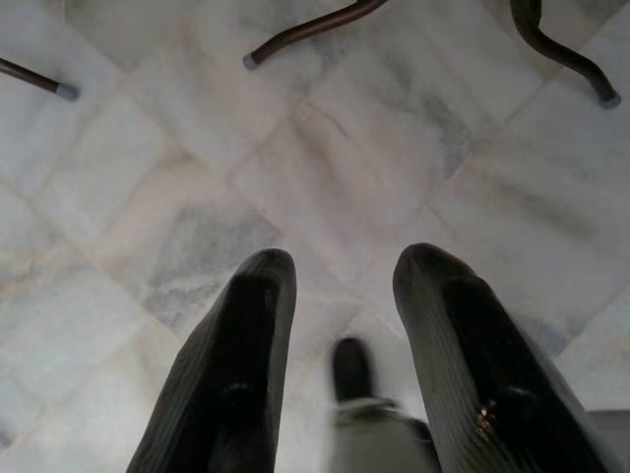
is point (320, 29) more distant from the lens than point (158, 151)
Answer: no
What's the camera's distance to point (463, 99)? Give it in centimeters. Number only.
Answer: 71.1
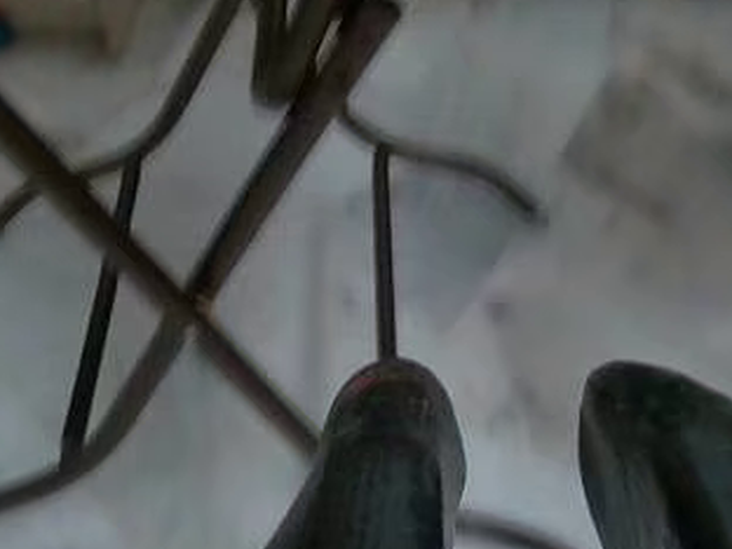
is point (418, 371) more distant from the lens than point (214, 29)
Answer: no
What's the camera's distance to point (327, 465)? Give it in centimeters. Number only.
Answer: 7.6
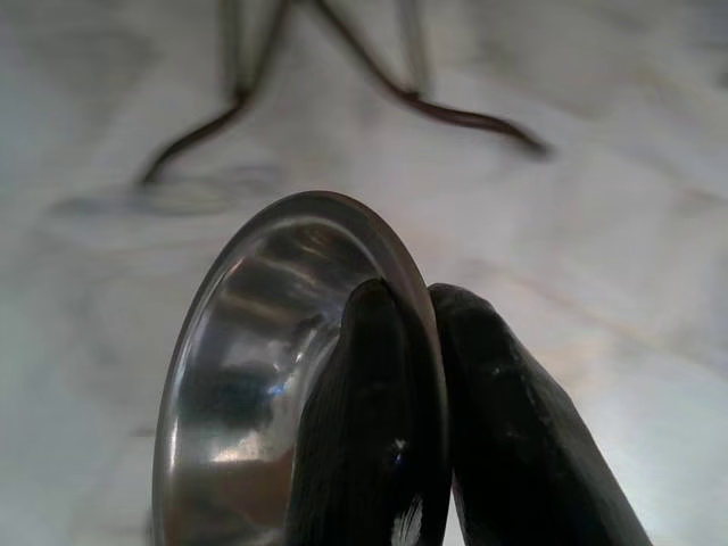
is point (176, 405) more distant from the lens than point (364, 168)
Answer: no
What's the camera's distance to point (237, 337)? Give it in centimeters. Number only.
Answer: 16.6
